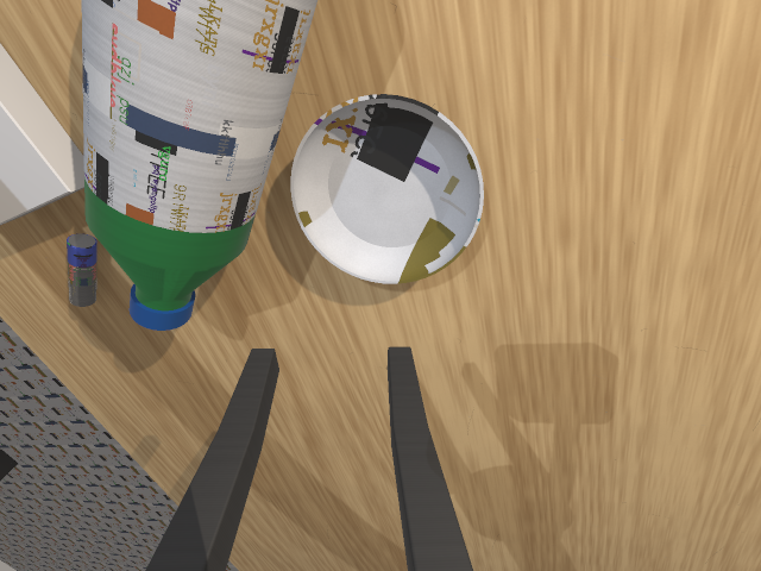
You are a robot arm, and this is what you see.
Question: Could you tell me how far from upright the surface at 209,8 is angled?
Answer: 58°.

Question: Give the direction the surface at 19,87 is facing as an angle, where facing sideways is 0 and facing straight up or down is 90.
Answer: 0°.

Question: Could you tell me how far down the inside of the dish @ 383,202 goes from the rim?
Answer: 1.3 cm.

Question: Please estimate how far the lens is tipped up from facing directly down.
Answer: 34°.

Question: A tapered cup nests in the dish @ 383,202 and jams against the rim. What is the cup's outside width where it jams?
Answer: 8.4 cm.

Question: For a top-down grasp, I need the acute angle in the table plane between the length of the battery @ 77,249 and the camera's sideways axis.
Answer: 65°.

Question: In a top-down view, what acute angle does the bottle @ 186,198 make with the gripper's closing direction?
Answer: 65°.

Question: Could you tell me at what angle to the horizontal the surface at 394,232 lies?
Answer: 0°.

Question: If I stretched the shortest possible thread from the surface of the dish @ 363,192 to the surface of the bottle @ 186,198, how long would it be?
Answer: 0.9 cm.

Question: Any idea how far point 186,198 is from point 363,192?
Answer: 7.9 cm.

